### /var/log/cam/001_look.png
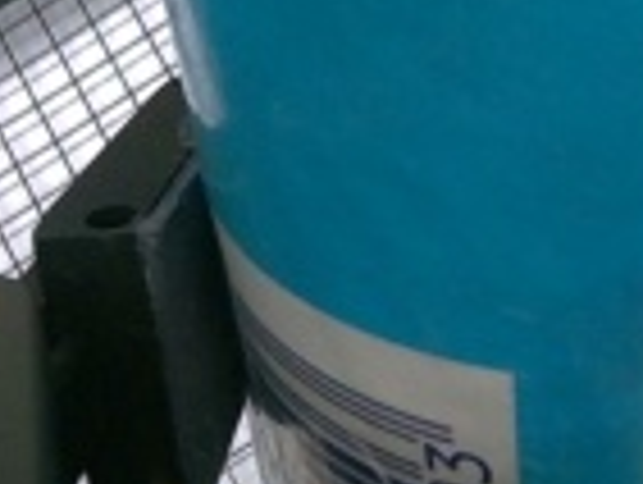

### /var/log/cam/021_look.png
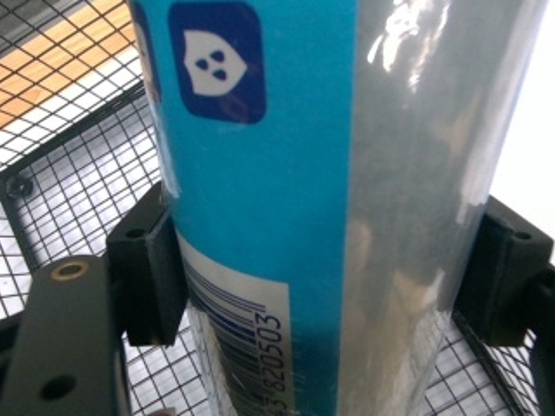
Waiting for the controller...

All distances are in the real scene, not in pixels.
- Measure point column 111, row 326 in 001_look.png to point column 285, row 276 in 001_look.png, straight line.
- 1.6 cm
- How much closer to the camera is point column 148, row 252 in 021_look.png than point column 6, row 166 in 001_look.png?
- 24.3 cm
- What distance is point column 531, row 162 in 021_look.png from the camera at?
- 20.2 cm
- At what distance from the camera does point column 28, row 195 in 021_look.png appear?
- 24.5 cm
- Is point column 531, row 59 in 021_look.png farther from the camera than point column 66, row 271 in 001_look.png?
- yes
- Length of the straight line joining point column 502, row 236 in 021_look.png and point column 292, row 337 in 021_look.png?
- 4.5 cm
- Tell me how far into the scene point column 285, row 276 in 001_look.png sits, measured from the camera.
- 7.1 cm
